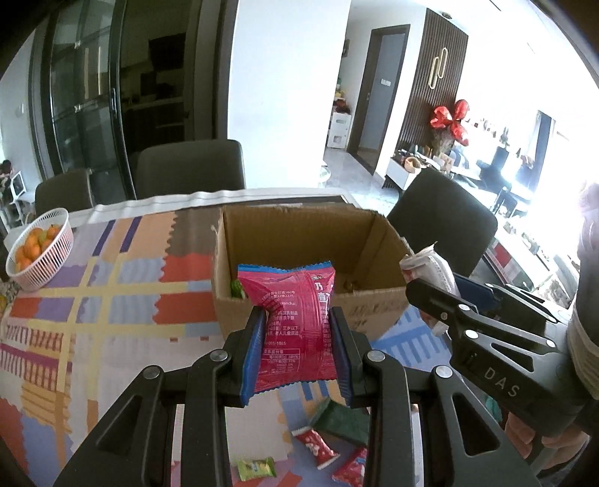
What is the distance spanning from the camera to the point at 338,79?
121.62 inches

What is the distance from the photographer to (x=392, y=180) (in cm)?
235.7

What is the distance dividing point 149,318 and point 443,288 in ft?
1.281

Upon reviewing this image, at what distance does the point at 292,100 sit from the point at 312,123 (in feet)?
0.631

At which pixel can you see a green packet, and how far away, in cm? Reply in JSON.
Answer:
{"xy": [341, 422], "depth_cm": 22.5}

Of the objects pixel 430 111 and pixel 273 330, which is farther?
pixel 430 111

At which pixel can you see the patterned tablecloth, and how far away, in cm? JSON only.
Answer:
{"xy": [112, 300], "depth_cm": 31.4}

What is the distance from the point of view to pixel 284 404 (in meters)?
0.254

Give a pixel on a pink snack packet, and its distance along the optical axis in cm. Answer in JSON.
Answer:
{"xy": [296, 322], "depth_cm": 10.5}

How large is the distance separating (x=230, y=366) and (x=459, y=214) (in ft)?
2.574

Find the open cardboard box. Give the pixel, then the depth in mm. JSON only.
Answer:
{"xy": [300, 225], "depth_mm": 322}

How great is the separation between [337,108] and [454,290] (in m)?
3.684

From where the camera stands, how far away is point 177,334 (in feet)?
0.986

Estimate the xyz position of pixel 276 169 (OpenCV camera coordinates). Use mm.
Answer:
(-125, -537, 1371)

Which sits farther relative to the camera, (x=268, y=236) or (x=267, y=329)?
(x=268, y=236)

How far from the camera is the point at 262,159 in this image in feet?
4.261

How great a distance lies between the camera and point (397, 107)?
1.975 m

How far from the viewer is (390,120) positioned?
2140 millimetres

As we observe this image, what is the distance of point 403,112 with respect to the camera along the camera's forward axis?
6.231ft

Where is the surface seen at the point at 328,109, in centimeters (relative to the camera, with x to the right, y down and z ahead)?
(18.7, -85.1, 115.3)

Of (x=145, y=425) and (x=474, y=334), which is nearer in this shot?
(x=145, y=425)
